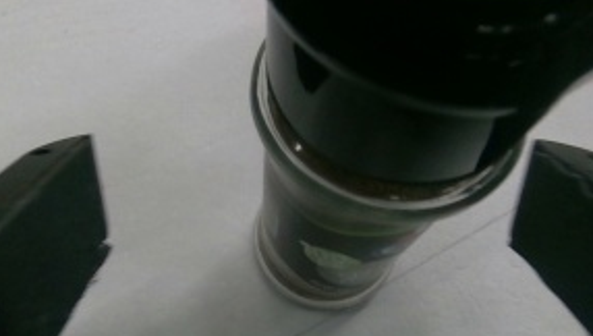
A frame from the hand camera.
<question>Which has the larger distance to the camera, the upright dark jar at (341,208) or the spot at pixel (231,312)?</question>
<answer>the spot at pixel (231,312)</answer>
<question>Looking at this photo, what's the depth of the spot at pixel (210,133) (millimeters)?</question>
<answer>roughly 155 millimeters</answer>
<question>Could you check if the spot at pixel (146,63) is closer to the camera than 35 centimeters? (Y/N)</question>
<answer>Y</answer>
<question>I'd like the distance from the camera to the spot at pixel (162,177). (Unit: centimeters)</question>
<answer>roughly 14.6 centimeters</answer>
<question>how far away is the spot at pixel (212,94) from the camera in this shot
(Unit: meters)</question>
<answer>roughly 0.163 meters</answer>
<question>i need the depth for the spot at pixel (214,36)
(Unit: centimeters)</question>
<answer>roughly 17.5 centimeters</answer>
